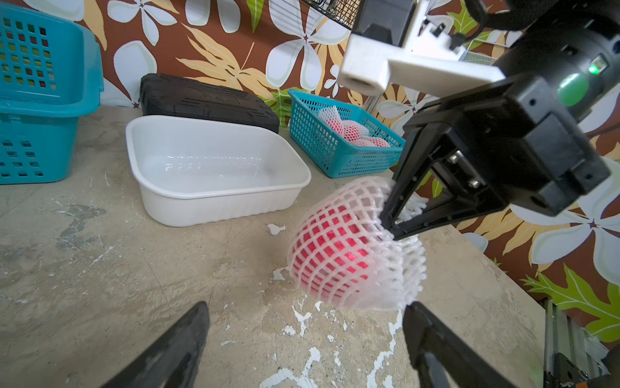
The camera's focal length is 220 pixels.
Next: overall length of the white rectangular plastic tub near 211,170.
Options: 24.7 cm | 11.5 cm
24.7 cm
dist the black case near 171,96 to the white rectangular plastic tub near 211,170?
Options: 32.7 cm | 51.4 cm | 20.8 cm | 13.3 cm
13.3 cm
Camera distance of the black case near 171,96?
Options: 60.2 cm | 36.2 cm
36.2 cm
